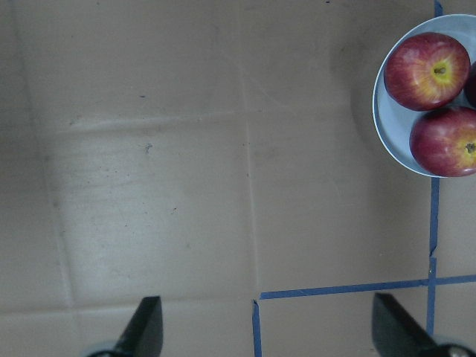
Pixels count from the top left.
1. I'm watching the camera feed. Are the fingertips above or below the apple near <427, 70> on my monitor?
Below.
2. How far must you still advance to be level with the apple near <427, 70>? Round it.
19 centimeters.
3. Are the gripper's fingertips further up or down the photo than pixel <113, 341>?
Up.
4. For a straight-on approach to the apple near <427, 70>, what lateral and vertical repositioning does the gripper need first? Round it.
Right: 17 centimeters, up: 15 centimeters.
